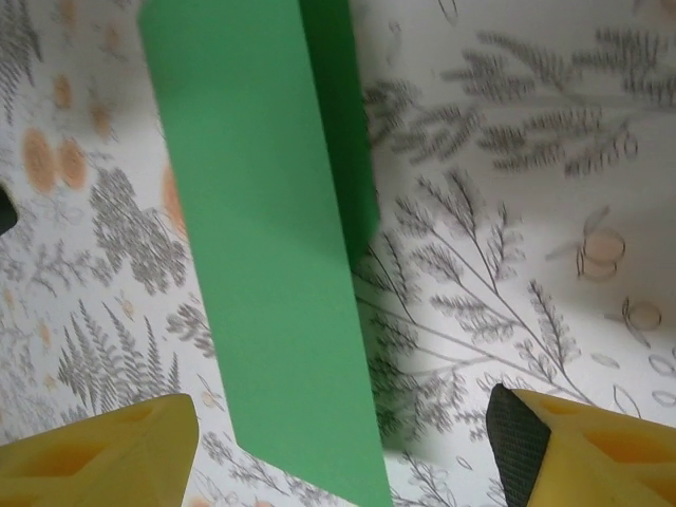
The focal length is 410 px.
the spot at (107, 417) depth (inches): 3.0
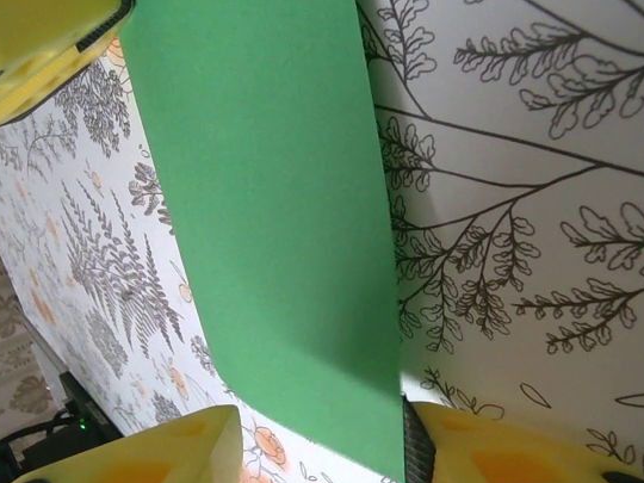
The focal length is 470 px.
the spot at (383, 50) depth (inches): 3.1
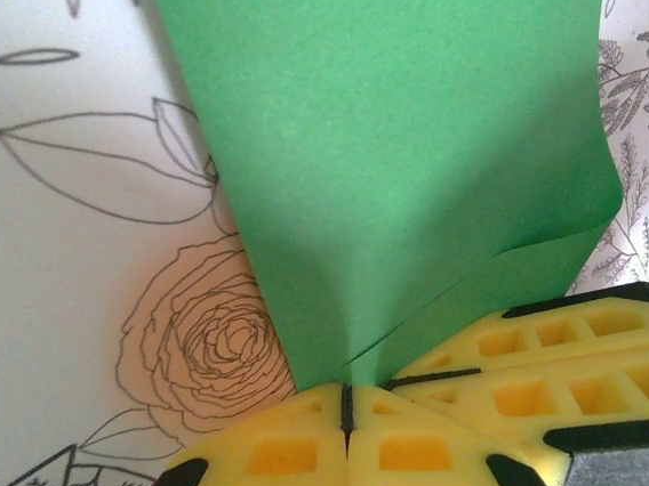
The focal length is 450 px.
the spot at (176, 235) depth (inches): 2.6
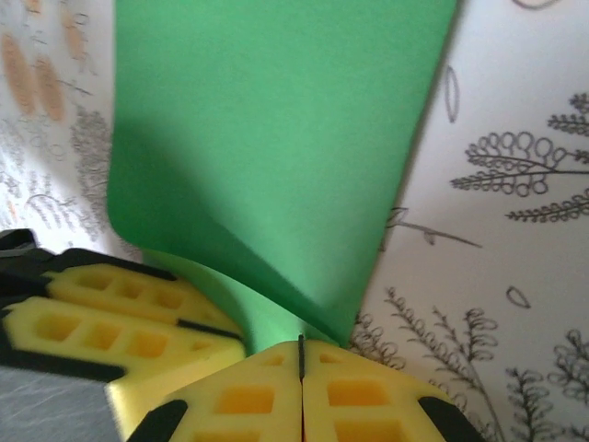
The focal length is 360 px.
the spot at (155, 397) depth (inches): 3.5
